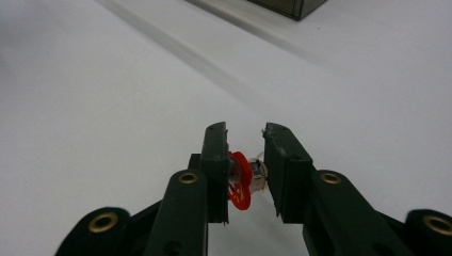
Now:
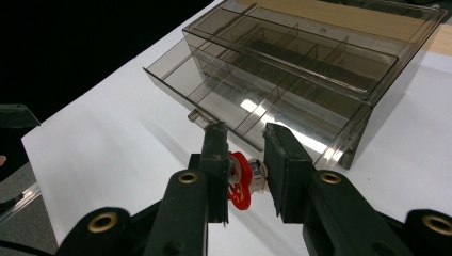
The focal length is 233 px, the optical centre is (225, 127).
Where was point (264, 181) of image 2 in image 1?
on the gripper
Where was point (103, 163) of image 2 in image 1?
[23, 19]
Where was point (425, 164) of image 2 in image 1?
[374, 19]
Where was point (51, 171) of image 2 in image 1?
out of view
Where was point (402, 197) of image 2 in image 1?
[349, 40]
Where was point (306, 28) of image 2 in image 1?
out of view
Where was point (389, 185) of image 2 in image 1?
[338, 32]
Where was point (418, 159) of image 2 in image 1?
[367, 16]
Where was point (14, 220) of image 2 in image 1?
out of view
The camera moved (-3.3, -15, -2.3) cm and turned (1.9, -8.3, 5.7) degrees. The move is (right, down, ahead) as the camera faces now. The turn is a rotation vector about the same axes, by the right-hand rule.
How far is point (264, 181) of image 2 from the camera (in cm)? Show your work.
Match in image 1: it moves with the camera, so can't triangulate
Depth by eye: about 9.6 cm
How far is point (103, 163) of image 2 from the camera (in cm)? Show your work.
Match in image 1: (23, 19)
Lens distortion: small
Without the rotation = (23, 19) rotated by (-1.9, 8.3, -5.7) degrees = (70, 55)
Shift in y = 55 - 163 = -108 px
Pixels from centre = 55 - 127 = -72 px
Depth = (focal length * move down - pixels from centre * move ahead) / shift = (233 * (-15) - (-72) * (-2.3)) / (-108) = (-3495 - 165.6) / (-108) = -3660.6 / (-108) = 33.9 cm
